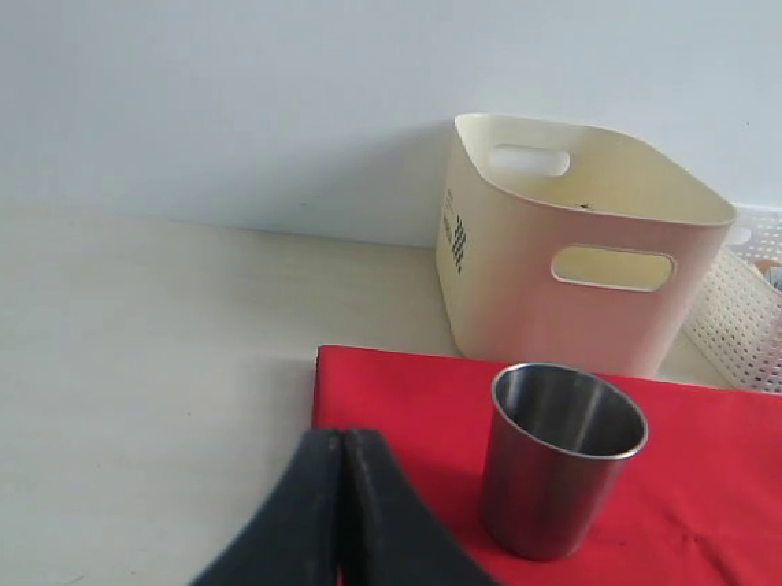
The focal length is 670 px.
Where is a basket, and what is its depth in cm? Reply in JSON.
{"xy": [579, 243], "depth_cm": 43.4}
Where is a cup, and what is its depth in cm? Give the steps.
Location: (567, 430)
Edge pixels: (555, 557), (573, 369)
Span in pixels = sqrt((573 - 555)^2 + (557 - 369)^2) = 189 px
True span ≈ 9.5 cm
Distance = focal length * true span / span in pixels = 670 * 9.5 / 189 = 33.7 cm
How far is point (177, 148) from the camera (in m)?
0.644
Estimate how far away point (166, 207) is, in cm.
67.6
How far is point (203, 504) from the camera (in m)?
0.365
